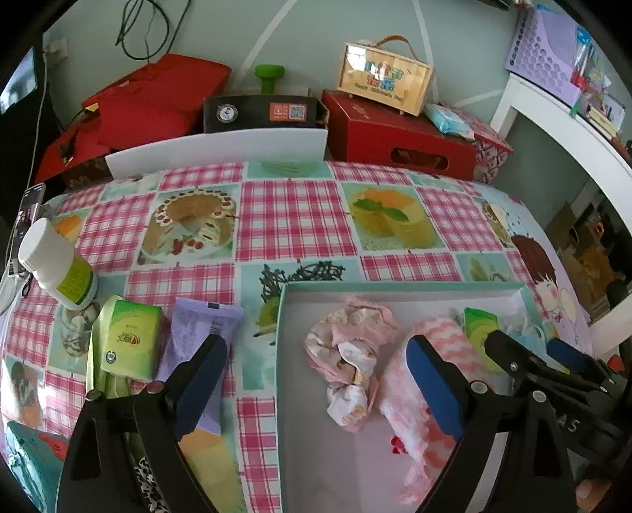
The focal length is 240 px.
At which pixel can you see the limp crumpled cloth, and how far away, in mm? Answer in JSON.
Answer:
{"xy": [348, 355], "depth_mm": 158}

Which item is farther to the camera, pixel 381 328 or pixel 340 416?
pixel 381 328

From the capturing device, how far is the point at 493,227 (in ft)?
1.021

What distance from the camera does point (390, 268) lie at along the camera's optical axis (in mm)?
240

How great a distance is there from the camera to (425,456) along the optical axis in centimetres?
9.8

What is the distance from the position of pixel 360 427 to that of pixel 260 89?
68.7cm

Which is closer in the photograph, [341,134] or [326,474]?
[326,474]

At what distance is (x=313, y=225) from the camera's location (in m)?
0.259

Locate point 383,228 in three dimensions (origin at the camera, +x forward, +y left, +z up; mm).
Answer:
(270, -80, 50)

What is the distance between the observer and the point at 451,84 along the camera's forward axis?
0.474 metres

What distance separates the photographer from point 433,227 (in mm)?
285

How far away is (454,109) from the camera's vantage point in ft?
1.652

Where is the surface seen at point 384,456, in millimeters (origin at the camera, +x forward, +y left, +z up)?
(138, -53, -140)

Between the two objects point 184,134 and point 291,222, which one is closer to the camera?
point 291,222

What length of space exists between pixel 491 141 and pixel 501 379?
588 millimetres

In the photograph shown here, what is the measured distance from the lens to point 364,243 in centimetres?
25.4

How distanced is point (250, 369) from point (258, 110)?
34.7 centimetres

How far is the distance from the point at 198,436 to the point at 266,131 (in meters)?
0.386
